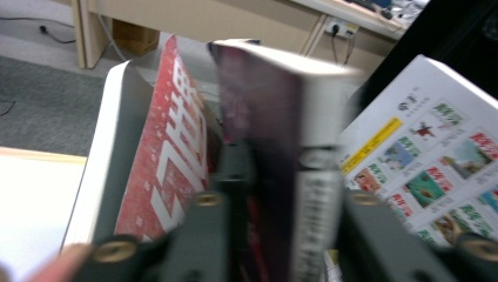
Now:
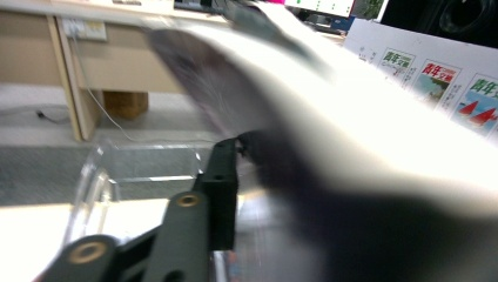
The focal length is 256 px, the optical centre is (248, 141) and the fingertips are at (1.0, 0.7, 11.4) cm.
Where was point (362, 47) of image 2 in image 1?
[416, 87]
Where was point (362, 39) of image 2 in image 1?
[419, 80]
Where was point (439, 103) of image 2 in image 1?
[474, 175]
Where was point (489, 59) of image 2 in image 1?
out of view
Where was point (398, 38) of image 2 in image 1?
[458, 94]
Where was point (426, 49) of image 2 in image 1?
[483, 117]
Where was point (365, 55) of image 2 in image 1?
[417, 97]
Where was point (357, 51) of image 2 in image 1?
[410, 89]
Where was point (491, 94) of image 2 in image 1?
out of view
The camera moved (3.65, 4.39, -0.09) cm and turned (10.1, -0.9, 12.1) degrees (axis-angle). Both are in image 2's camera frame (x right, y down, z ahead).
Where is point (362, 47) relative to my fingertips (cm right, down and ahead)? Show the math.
Same point in image 1: (416, 87)
Lens distortion: small
With the camera's turn undone = (416, 87) rotated by (-10.1, 0.9, -12.1) degrees = (406, 99)
Parallax in y = 99 - 47 = 52 px
Pixels from centre = 99 - 141 = -42 px
Depth = (focal length * move down - pixels from centre * move ahead) / parallax = (256 * 4.39 - (-42) * (-0.09)) / 52 = (1123.84 - 3.78) / 52 = 1120.06 / 52 = 21.5 cm
Right of the camera = (x - centre x) * depth / focal length = (362 - 248) * 21.5 / 256 = 9.6 cm
Down from the camera = (y - centre y) * depth / focal length = (47 - 141) * 21.5 / 256 = -7.9 cm
Offset = (right, down, depth) - fingertips = (9.6, -7.9, 21.5) - (1.0, 0.7, 11.4) = (8.6, -8.6, 10.1) cm
Between the fingers? no
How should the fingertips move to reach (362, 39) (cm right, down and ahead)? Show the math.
Same point in image 1: (419, 80)
Lens distortion: small
With the camera's turn undone = (419, 80) rotated by (-10.1, 0.9, -12.1) degrees = (407, 92)
Parallax in y = 92 - 39 = 53 px
Pixels from centre = 92 - 141 = -49 px
Depth = (focal length * move down - pixels from centre * move ahead) / parallax = (256 * 4.39 - (-49) * (-0.09)) / 53 = (1123.84 - 4.41) / 53 = 1119.43 / 53 = 21.1 cm
Right of the camera = (x - centre x) * depth / focal length = (362 - 248) * 21.1 / 256 = 9.4 cm
Down from the camera = (y - centre y) * depth / focal length = (39 - 141) * 21.1 / 256 = -8.4 cm
Offset = (right, down, depth) - fingertips = (9.4, -8.4, 21.1) - (1.0, 0.7, 11.4) = (8.4, -9.1, 9.7) cm
Between the fingers? no
